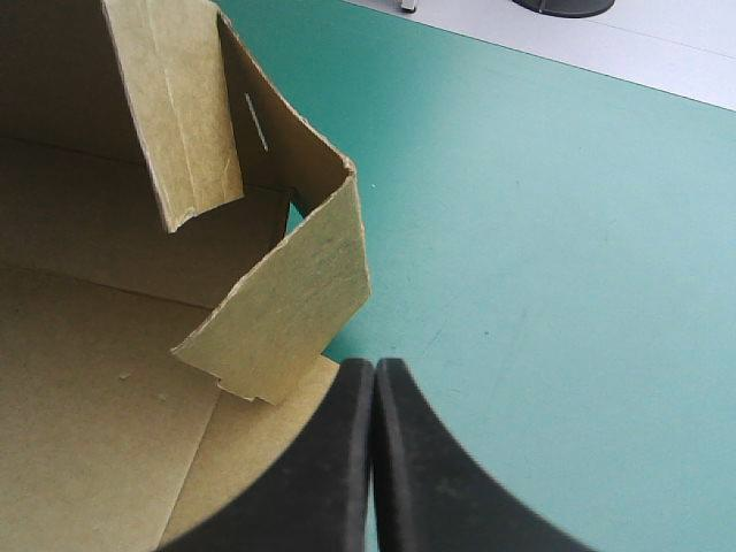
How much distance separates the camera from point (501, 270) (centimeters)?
47.4
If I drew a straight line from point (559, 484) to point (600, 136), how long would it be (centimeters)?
35.9
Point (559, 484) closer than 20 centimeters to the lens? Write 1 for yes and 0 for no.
0
